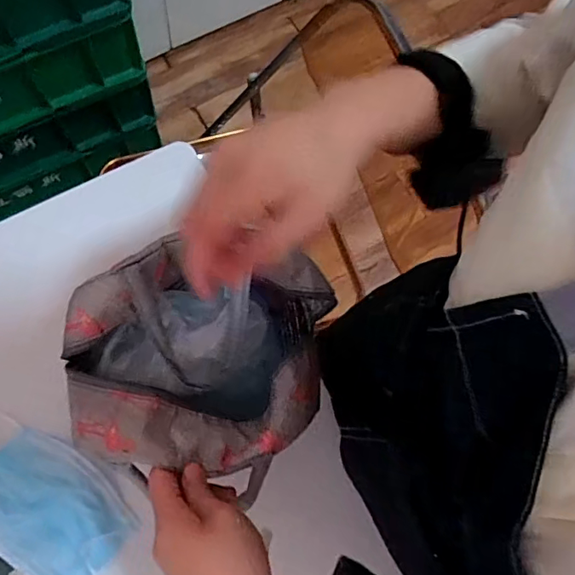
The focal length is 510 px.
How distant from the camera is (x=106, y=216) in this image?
23.20 inches

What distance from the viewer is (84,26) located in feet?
1.956

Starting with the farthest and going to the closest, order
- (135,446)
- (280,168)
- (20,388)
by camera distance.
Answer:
(20,388), (135,446), (280,168)

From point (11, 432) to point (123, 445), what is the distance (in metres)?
0.219

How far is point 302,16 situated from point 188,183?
1.156 meters

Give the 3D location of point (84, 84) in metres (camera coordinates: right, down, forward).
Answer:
(-0.312, -0.310, 0.710)

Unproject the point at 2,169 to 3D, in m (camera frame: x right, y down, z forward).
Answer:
(-0.503, -0.208, 0.818)

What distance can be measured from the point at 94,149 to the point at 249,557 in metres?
0.751

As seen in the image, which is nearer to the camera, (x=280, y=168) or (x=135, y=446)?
(x=280, y=168)

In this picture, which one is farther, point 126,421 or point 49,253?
point 49,253

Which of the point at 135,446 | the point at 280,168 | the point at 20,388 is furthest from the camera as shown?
the point at 20,388

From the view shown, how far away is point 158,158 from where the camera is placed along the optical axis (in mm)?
593

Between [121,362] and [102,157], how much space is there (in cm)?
61.5

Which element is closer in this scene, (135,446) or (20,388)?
(135,446)

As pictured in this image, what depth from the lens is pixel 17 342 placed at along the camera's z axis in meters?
0.549

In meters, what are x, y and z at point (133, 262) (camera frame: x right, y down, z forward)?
(-0.124, -0.022, 0.391)

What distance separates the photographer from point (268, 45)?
1.472 m

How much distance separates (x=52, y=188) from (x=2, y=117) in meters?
0.263

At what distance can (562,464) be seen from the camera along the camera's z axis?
0.228 metres

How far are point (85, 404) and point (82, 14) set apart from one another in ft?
1.583

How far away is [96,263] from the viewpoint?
1.949ft

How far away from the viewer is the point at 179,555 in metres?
0.348

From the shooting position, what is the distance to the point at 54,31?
1.909 ft
